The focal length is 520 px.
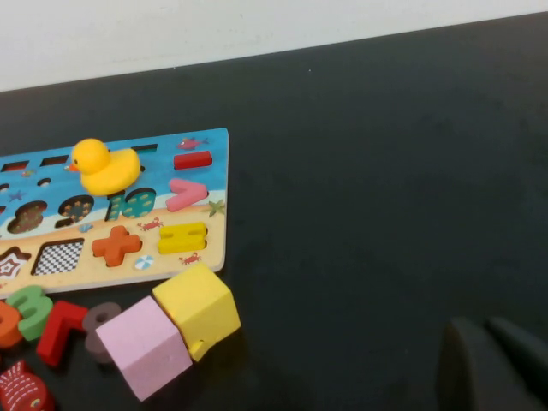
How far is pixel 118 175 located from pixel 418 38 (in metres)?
0.357

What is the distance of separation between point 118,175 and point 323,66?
25.2cm

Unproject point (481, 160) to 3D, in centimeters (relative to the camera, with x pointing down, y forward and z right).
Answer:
(-3.9, 39.9, 16.4)

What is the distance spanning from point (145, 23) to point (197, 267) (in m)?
0.377

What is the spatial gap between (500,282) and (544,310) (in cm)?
2.8

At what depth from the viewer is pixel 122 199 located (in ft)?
1.375

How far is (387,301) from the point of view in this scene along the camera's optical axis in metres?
0.312

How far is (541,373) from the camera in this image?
0.286 ft

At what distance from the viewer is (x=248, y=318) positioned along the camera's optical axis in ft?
1.034

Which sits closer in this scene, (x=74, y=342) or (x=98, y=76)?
(x=74, y=342)

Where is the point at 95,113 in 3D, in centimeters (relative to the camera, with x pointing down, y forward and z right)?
(-10.2, 53.8, -17.7)

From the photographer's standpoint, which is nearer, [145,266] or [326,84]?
[145,266]

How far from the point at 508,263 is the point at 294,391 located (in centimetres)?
15.6

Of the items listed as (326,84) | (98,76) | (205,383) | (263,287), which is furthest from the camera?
(98,76)

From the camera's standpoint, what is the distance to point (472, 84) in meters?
0.482

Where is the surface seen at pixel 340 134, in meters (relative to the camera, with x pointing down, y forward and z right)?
(-0.068, 0.450, 0.064)

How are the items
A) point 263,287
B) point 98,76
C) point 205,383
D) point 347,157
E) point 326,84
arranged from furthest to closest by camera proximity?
point 98,76, point 326,84, point 347,157, point 263,287, point 205,383

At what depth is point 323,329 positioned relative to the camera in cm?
30.3

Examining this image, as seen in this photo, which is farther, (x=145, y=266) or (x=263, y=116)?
(x=263, y=116)

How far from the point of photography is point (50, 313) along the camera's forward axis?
0.330m

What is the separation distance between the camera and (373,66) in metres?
0.532

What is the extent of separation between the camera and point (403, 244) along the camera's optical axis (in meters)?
0.344

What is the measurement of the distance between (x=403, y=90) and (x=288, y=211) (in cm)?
19.2
